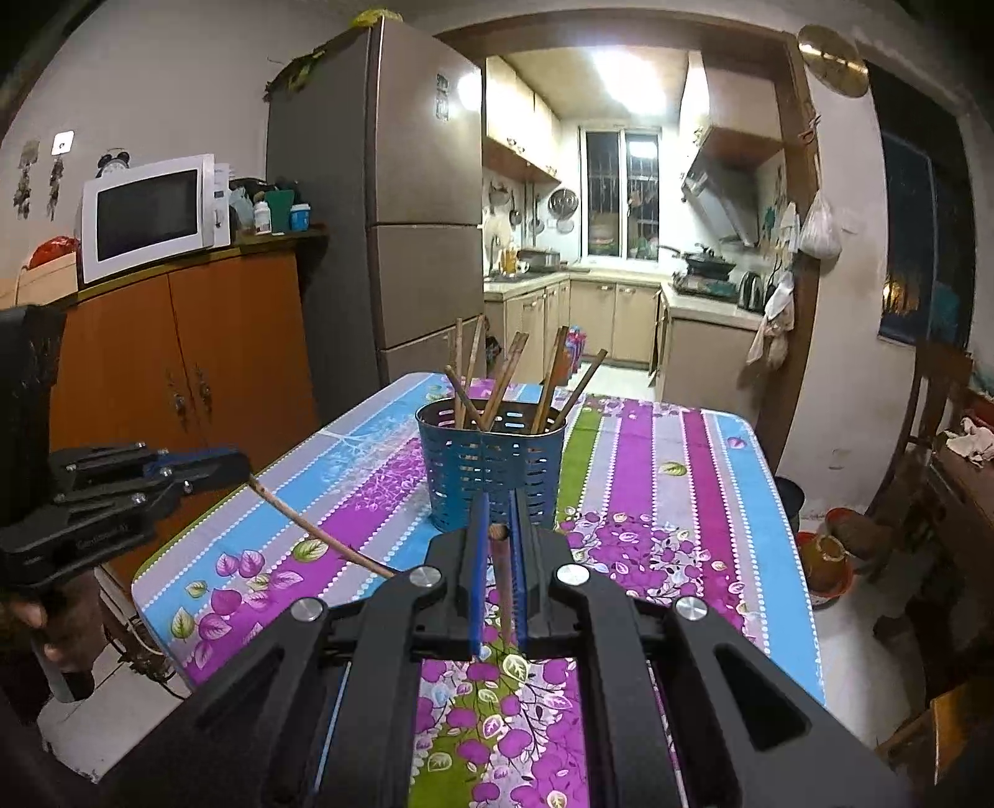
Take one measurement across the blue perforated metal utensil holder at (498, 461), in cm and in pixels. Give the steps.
True size ≈ 14.1 cm
Edge pixels: (426, 465), (560, 461)
Size in pixels = sqrt((560 - 426)^2 + (465 - 461)^2) = 134 px
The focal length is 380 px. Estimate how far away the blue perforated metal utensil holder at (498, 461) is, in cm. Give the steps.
Depth = focal length * true size / size in pixels = 380 * 14.1 / 134 = 40.0 cm
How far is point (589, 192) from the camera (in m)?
3.18
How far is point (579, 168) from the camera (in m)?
3.01
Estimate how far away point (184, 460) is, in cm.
13.8
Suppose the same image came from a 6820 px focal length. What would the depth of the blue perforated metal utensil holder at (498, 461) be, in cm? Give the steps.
Depth = focal length * true size / size in pixels = 6820 * 14.1 / 134 = 717.6 cm
